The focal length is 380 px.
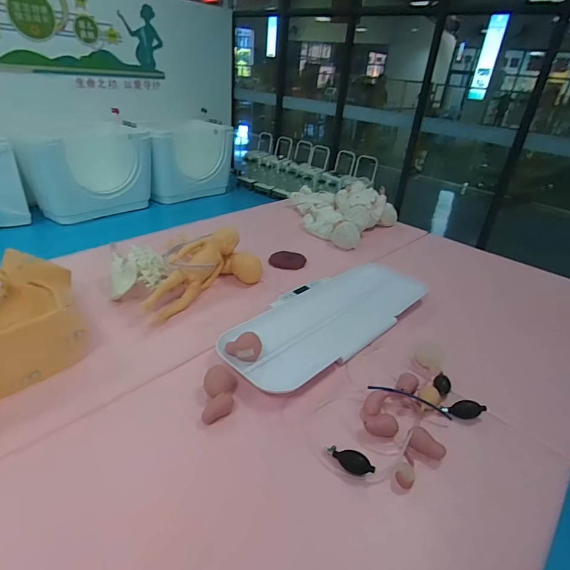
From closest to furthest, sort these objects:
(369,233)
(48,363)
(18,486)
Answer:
1. (18,486)
2. (48,363)
3. (369,233)

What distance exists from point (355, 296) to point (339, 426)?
0.470 metres

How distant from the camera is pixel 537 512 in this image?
0.710 m

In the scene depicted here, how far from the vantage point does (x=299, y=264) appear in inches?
56.82

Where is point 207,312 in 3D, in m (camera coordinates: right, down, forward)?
(-0.235, 0.083, 1.137)

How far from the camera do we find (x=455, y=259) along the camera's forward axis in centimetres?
147.3

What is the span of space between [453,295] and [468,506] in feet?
2.126

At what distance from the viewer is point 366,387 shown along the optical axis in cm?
89.4

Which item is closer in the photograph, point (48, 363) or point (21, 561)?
point (21, 561)

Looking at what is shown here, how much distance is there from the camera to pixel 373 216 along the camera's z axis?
173.3 cm

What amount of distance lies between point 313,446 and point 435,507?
0.246 metres

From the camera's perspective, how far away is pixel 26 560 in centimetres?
55.8

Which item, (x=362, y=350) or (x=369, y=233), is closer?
(x=362, y=350)

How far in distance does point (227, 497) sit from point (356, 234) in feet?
3.738

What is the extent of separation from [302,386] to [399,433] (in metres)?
0.237

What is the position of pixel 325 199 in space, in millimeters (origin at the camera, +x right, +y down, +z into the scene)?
(203, -422, 1866)

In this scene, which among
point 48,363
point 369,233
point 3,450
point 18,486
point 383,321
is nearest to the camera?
point 18,486

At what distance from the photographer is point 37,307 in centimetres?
97.1

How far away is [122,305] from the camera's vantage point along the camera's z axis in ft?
3.745

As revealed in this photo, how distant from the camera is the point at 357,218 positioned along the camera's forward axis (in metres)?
1.686

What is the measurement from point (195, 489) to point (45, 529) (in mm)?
231

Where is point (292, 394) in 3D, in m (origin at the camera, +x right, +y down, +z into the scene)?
(0.017, 0.251, 0.865)

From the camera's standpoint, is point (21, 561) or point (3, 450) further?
point (3, 450)
